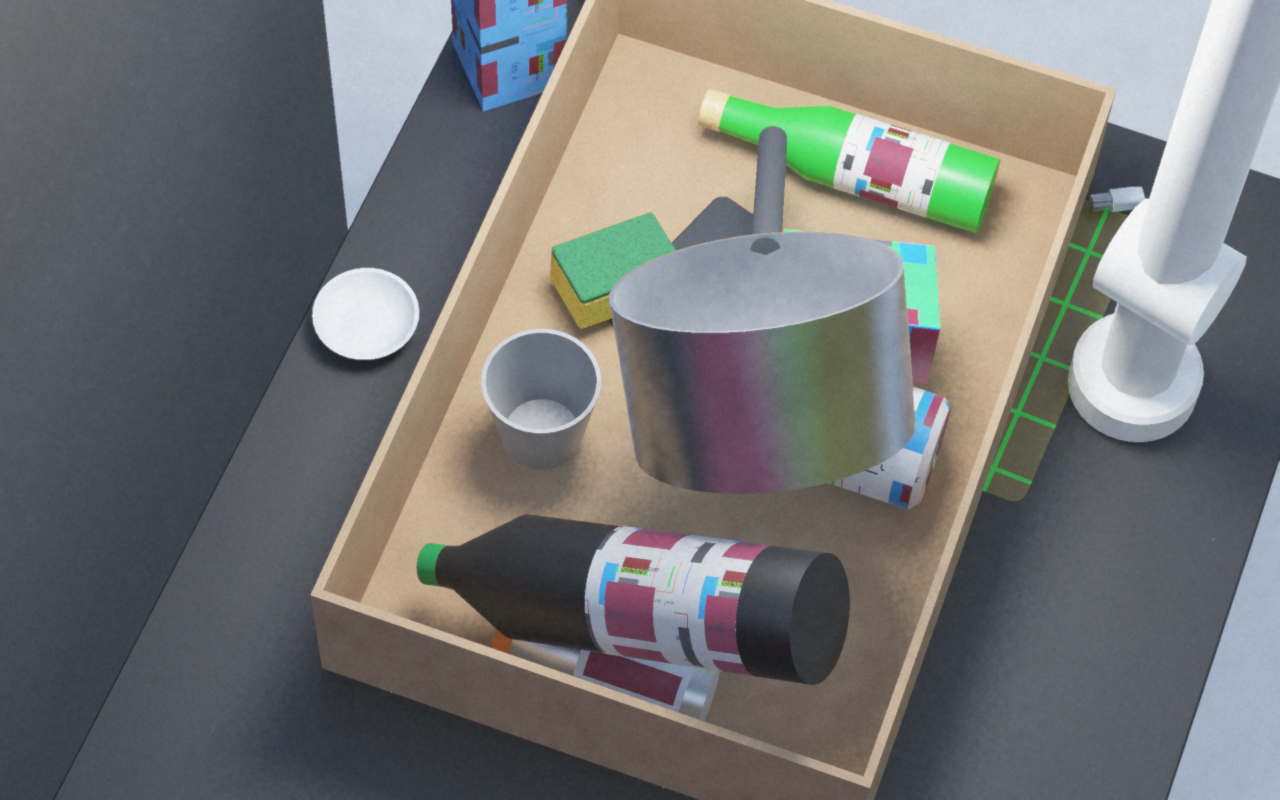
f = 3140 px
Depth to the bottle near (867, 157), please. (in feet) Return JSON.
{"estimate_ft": 7.9}
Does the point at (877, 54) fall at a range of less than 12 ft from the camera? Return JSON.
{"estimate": true}
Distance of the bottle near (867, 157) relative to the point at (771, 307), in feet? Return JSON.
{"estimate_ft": 0.7}
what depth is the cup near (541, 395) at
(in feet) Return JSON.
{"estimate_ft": 7.7}
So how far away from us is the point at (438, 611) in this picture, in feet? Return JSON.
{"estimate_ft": 7.4}
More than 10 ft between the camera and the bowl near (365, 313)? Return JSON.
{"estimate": false}
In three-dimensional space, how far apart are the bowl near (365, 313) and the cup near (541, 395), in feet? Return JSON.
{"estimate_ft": 0.5}
